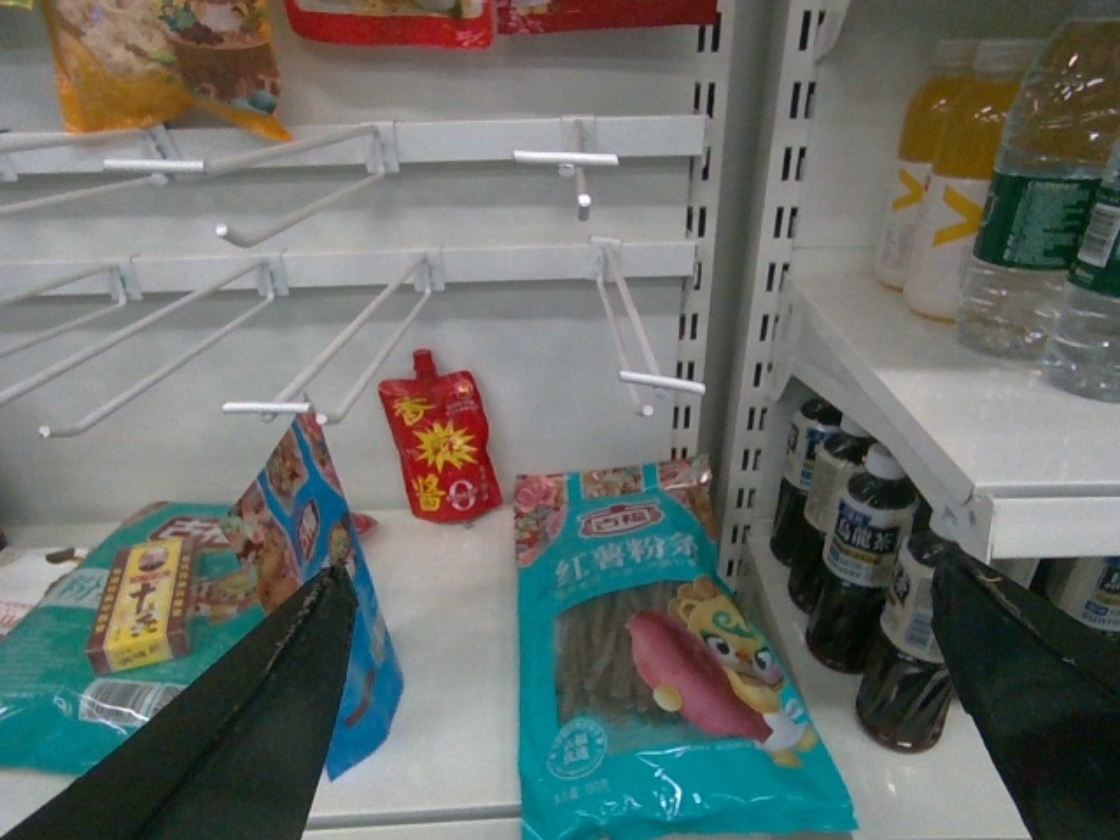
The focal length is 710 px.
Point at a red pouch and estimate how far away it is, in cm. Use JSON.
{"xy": [440, 440], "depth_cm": 69.3}
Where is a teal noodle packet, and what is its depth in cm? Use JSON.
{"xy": [665, 648], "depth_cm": 50.9}
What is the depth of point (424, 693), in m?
0.538
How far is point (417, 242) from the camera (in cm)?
60.1
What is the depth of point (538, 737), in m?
0.481
